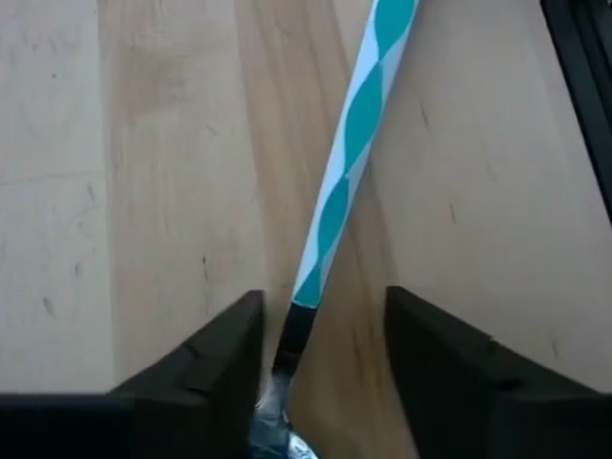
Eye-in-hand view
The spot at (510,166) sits 4.5 in from the camera.
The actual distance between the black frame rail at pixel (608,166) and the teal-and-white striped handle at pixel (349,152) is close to 2.9 in.
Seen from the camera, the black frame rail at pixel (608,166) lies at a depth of 4.5 in.
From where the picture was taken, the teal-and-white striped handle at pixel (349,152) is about 3.9 in away.
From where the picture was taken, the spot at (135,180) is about 4.5 in away.
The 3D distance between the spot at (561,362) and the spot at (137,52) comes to 5.7 in.
